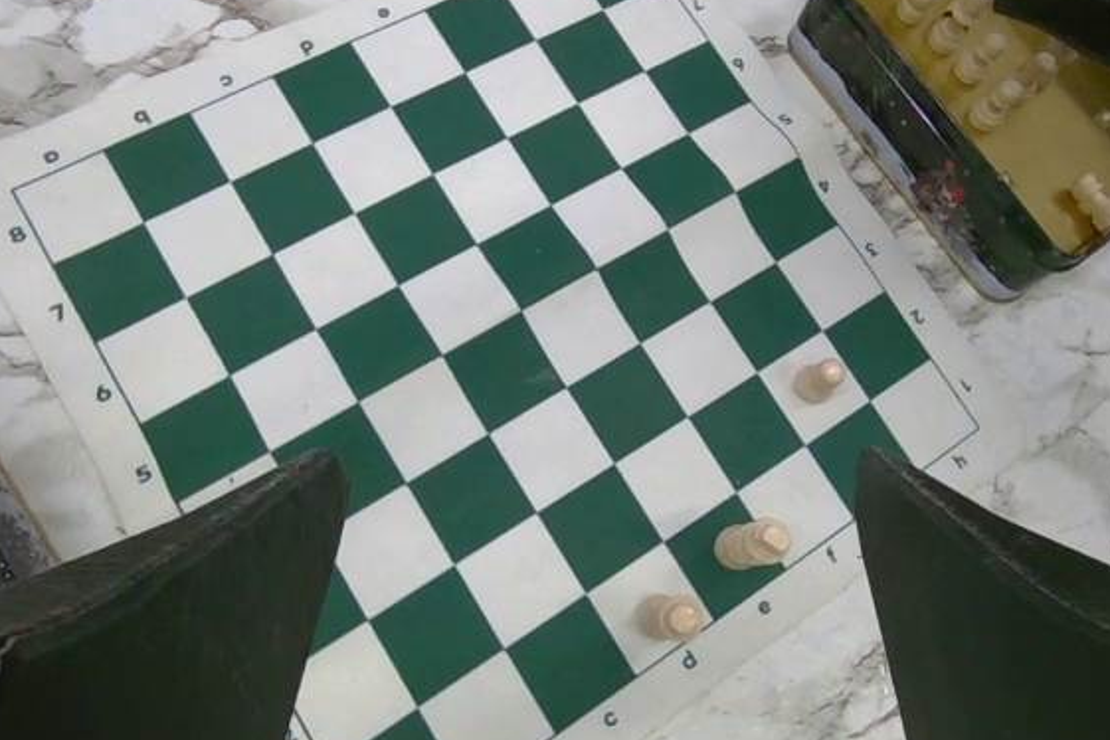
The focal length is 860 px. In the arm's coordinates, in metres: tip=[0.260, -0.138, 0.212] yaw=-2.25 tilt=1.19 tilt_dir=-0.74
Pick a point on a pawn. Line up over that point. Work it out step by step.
Pawn: pixel (669, 612)
Spot straight below the gripper: (538, 562)
Error right in the picture ≈ 0.050 m
Error up in the picture ≈ -0.019 m
Picture right, in the arm's axes = (cos(yaw), sin(yaw)) = (cos(-2.25), sin(-2.25)) = (-0.628, -0.778)
Picture up, in the arm's axes = (-sin(yaw), cos(yaw)) = (0.778, -0.628)
Move = error right × picture right + error up × picture up = 0.050 × (-0.628, -0.778) + (-0.019) × (0.778, -0.628) = (-0.046, -0.027) m
Goal = tip + move = (0.260, -0.138) + (-0.046, -0.027) = (0.214, -0.165) m
Length of the move = √((-0.046)² + (-0.027)²) = 0.053 m
Lined up to begin with (within 0.02 m)? 0.053 ≥ 0.02, so no
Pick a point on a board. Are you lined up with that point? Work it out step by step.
Board: pixel (465, 240)
Spot straight below the gripper: (538, 562)
Error right in the picture ≈ -0.035 m
Error up in the picture ≈ 0.132 m
Picture right, in the arm's axes = (cos(yaw), sin(yaw)) = (cos(-2.25), sin(-2.25)) = (-0.628, -0.778)
Picture up, in the arm's axes = (-sin(yaw), cos(yaw)) = (0.778, -0.628)
Move = error right × picture right + error up × picture up = -0.035 × (-0.628, -0.778) + 0.132 × (0.778, -0.628) = (0.125, -0.056) m
Goal = tip + move = (0.260, -0.138) + (0.125, -0.056) = (0.385, -0.194) m
Length of the move = √(0.125² + (-0.056)²) = 0.137 m
Lined up (within 0.02 m)? 0.137 ≥ 0.02, so no
